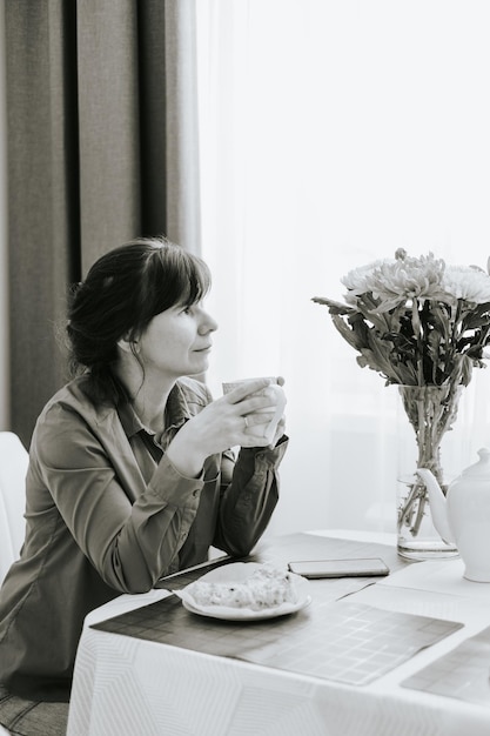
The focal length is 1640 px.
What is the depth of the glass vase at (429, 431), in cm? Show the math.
Edges: (431, 386), (428, 559)
True size parallel to the image plane ≈ 25.8 cm
Size in pixels = √((431 − 428)² + (559 − 386)²) = 173 px
Depth = focal length × true size / size in pixels = 1640 × 25.8 / 173 = 244.6 cm
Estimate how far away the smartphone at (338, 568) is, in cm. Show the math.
Edges: (288, 570), (388, 567)
True size parallel to the image plane ≈ 14.4 cm
Size in pixels = √((388 − 288)² + (570 − 567)²) = 100 px
Depth = focal length × true size / size in pixels = 1640 × 14.4 / 100 = 236.2 cm
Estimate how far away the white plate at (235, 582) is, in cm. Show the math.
Edges: (177, 592), (308, 592)
True size parallel to the image plane ≈ 17.1 cm
Size in pixels = 308 − 177 = 131 px
Depth = focal length × true size / size in pixels = 1640 × 17.1 / 131 = 214.1 cm
